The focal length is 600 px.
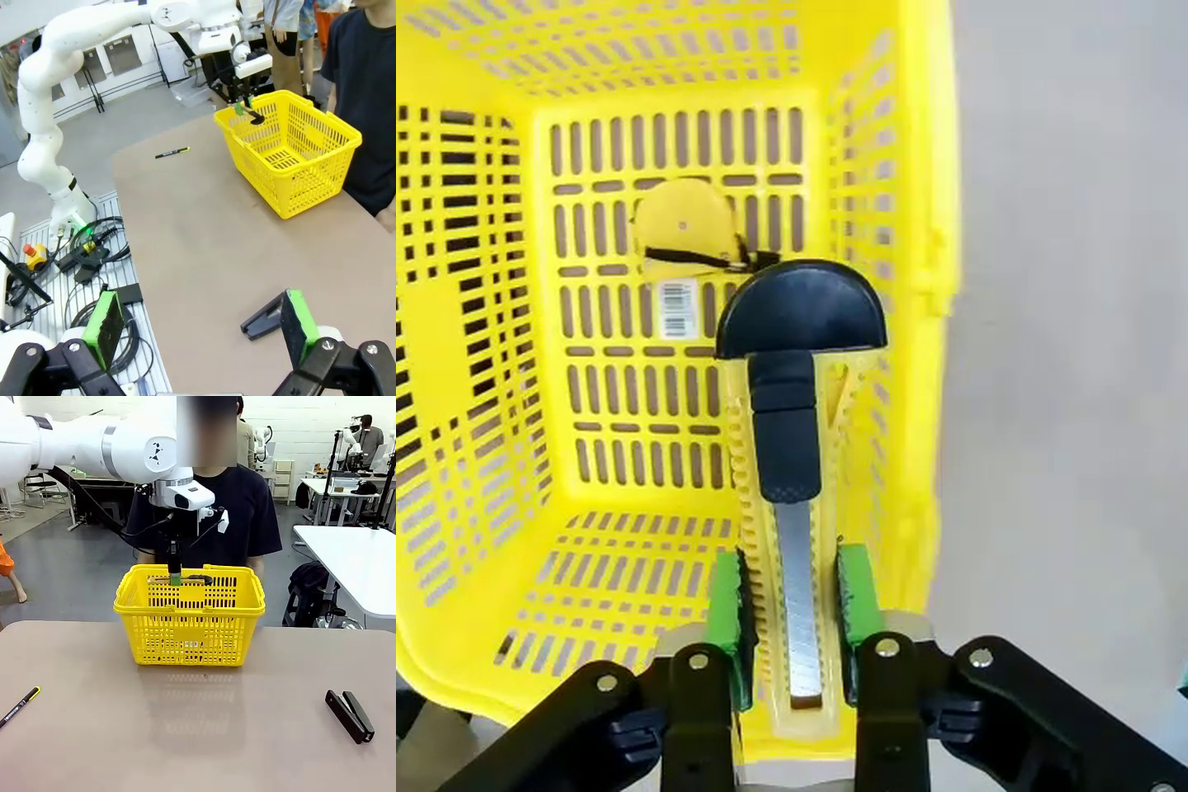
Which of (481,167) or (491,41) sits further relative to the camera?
(481,167)

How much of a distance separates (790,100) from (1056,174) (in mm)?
174

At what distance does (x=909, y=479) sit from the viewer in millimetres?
205

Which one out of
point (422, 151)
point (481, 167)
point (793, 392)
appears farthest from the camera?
point (481, 167)

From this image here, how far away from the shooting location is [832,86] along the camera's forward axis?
30.0 centimetres

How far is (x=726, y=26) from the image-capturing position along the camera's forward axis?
0.232 meters

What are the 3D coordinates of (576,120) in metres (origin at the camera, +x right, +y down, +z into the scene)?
(-0.133, -0.173, 0.331)

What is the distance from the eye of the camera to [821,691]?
143 millimetres

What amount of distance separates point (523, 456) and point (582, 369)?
70mm

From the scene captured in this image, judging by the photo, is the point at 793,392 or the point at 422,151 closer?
the point at 793,392

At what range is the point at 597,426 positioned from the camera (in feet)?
1.308

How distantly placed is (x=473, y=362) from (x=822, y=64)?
0.250 m

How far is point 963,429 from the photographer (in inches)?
15.52

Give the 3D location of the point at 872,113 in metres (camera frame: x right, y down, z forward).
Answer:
(0.032, -0.110, 0.214)

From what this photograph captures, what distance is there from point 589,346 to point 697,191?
126 millimetres

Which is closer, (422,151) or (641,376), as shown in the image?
(422,151)

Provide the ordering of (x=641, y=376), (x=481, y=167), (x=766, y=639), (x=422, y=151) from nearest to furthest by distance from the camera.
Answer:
(x=766, y=639) → (x=422, y=151) → (x=481, y=167) → (x=641, y=376)

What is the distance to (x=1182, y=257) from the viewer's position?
0.351 m

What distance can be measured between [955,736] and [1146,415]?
374 mm

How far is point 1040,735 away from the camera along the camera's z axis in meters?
0.080

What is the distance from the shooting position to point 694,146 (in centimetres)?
33.7

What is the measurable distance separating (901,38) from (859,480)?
0.188 m

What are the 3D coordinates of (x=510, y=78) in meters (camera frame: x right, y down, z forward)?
(-0.151, -0.175, 0.269)
